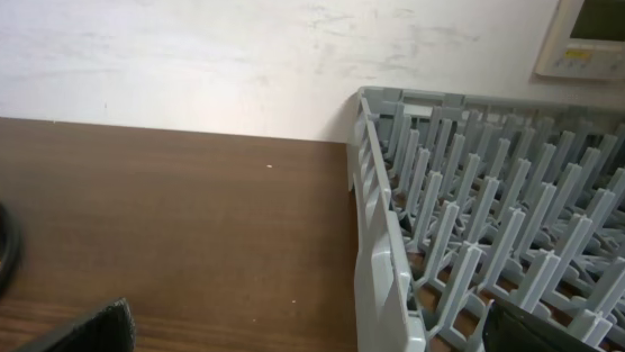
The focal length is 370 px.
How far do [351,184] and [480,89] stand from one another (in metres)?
0.280

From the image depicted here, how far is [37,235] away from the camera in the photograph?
14.35 inches

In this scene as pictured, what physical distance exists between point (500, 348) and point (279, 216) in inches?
13.96

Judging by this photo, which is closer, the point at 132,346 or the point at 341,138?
the point at 132,346

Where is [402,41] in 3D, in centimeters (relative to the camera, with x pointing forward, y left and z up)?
(55.7, -13.6, 20.4)

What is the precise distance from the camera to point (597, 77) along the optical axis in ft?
1.904

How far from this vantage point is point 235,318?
29.9 centimetres

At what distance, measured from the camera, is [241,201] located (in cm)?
45.1

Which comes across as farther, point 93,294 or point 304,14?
point 304,14

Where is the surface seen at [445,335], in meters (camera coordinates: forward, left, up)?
(0.293, -0.107, -0.129)

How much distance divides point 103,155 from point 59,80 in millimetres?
178

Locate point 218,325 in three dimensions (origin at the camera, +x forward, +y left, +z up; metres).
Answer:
(0.291, 0.076, -0.122)

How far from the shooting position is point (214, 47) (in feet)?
1.837

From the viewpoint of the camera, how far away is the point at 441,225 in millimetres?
311

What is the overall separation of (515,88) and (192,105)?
524 millimetres

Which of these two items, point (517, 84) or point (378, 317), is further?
point (517, 84)

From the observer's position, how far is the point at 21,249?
0.345m

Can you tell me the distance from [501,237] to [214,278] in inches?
10.17

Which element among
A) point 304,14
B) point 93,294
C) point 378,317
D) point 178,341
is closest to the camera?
point 378,317

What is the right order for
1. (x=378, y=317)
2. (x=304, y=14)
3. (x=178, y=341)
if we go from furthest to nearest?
(x=304, y=14), (x=178, y=341), (x=378, y=317)

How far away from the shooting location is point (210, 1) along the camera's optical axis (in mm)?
530

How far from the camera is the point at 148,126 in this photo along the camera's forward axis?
62.0cm

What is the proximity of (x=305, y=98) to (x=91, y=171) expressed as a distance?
1.085 feet
